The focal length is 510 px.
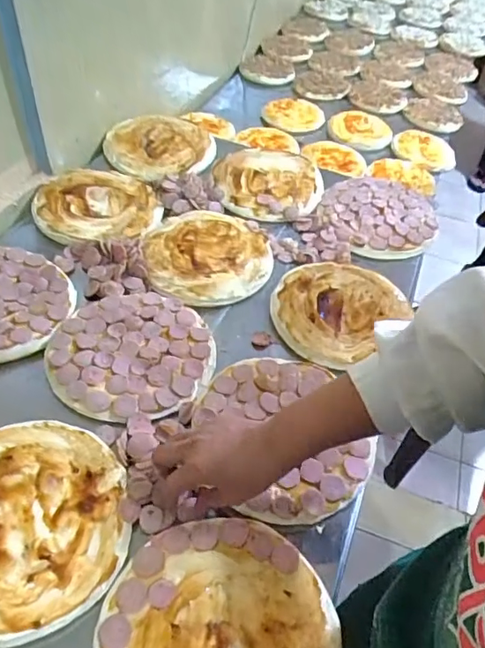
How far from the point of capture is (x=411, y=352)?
15.70 inches

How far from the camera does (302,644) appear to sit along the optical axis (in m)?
0.433

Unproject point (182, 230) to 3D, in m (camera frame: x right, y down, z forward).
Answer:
(-0.094, -0.147, 0.811)

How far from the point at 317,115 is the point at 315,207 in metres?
0.536

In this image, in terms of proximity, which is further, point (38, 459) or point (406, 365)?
point (38, 459)

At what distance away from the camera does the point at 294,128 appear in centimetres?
128.5

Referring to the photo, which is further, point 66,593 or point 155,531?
point 155,531

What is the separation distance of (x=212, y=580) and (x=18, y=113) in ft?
2.380

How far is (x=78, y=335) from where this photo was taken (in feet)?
2.124

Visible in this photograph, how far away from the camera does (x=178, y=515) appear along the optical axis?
514mm

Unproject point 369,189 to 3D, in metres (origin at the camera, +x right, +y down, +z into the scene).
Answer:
(0.230, -0.244, 0.931)

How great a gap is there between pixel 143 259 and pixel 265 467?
415 millimetres

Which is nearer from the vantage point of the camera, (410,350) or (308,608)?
(410,350)

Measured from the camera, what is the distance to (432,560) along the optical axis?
16.46 inches

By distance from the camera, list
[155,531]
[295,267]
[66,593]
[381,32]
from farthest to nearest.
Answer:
[381,32] → [295,267] → [155,531] → [66,593]

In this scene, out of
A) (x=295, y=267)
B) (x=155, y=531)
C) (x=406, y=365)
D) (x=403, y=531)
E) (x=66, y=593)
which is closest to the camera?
(x=406, y=365)

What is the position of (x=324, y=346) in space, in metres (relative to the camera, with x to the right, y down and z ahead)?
(0.108, 0.030, 0.680)

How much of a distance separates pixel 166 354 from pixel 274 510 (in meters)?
0.227

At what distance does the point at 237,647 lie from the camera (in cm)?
43.2

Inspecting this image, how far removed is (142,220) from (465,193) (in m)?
2.228

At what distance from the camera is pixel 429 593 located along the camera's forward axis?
407 millimetres

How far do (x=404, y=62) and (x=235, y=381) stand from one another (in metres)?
1.438

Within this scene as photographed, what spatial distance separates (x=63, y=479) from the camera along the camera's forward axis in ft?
1.669
